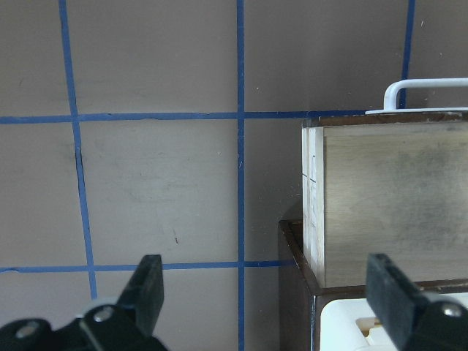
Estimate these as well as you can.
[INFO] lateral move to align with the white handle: 14 cm to the right.
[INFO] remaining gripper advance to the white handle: 22 cm.
